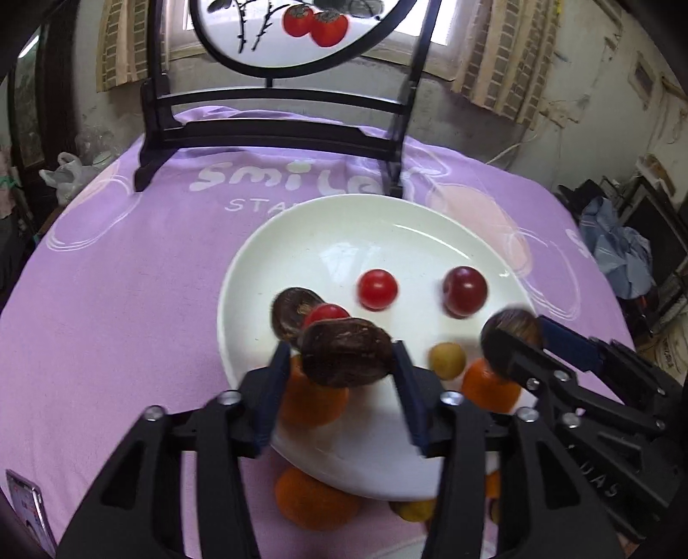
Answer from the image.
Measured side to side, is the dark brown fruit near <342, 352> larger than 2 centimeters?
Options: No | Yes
Yes
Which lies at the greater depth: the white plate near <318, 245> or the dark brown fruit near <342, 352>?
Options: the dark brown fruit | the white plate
the white plate
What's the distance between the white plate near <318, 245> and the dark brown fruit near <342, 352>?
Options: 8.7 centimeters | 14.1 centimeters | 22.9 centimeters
14.1 centimeters
